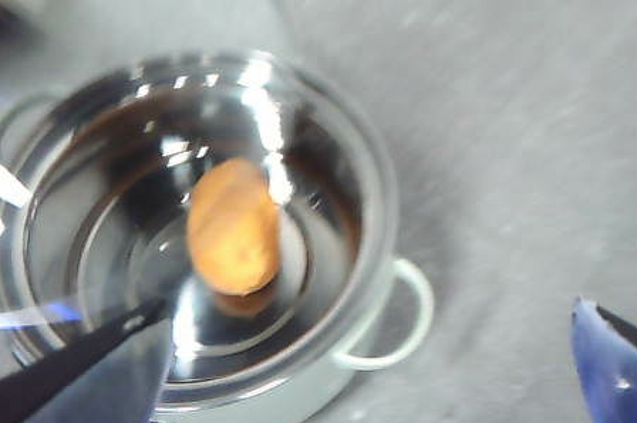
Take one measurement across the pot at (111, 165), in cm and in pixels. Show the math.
Physical span ≈ 22.2 cm
Opposite edges: (26, 308), (395, 189)
Span in pixels = sqrt((395 - 26)^2 + (308 - 189)^2) = 388 px
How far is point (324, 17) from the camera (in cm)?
64.6
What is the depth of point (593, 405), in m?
0.122
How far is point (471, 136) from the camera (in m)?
0.586
